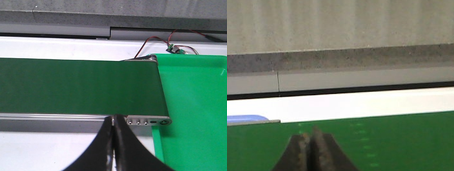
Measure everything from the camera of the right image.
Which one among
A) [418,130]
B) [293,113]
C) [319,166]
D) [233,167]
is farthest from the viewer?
[293,113]

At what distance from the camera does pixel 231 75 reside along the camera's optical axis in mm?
567

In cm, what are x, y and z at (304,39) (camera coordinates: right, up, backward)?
(-7.1, 9.0, -61.3)

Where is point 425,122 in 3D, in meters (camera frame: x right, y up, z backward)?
(0.105, -0.045, -0.409)

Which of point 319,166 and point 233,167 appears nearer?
point 319,166

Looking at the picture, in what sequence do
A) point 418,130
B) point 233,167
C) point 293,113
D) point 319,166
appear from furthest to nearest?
point 293,113
point 418,130
point 233,167
point 319,166

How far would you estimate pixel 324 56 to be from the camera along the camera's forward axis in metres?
0.572

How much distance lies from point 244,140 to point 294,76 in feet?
0.759

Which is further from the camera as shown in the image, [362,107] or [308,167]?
[362,107]

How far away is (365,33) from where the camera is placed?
2.098ft

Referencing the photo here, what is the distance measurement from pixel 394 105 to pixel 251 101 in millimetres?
261

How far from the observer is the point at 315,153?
109 millimetres

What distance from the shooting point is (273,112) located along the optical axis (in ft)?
1.788

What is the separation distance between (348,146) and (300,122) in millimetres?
74

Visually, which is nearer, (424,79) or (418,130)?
(418,130)

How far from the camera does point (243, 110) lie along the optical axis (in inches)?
21.75

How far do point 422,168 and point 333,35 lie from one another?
0.361 meters

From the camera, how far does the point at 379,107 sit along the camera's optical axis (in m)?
0.565

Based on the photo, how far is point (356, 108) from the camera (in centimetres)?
56.2

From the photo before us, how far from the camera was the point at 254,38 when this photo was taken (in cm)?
61.7

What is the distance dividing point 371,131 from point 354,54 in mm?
219

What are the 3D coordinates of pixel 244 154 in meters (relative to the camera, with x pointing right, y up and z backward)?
(-0.109, -0.078, -0.351)
